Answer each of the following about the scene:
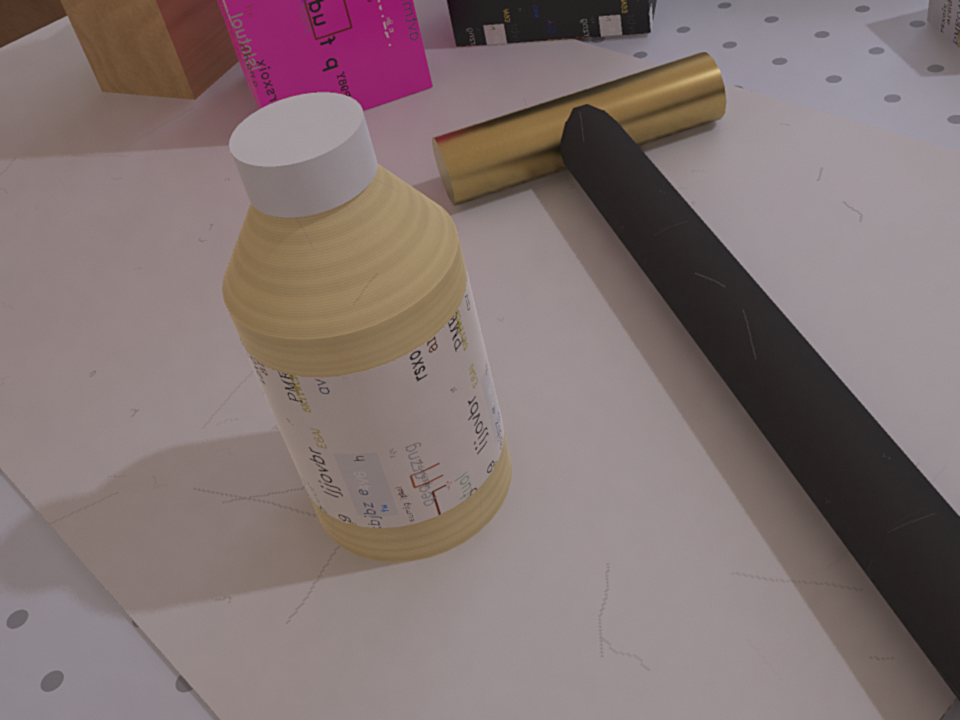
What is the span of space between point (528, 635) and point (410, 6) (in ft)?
0.966

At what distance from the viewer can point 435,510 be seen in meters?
0.279

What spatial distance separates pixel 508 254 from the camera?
1.260 feet

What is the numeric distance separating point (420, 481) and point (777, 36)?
0.978 ft

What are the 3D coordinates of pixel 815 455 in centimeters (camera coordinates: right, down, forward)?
(8.3, 2.4, 26.5)

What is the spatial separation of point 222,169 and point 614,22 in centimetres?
18.7

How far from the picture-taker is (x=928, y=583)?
0.760 feet

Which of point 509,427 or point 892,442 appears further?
point 509,427

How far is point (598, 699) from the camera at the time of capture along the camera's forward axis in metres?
0.251

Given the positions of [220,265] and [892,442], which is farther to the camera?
[220,265]

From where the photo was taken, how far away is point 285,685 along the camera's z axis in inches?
10.59

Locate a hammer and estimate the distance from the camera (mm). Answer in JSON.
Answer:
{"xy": [734, 326], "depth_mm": 301}

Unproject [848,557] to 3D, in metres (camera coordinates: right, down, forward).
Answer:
(0.091, 0.049, 0.267)

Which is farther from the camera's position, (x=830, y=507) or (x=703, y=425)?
(x=703, y=425)

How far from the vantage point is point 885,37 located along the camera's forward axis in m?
0.451

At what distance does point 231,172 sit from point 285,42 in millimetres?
59

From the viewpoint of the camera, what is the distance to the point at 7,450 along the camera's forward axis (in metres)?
0.354

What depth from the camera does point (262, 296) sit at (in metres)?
0.241
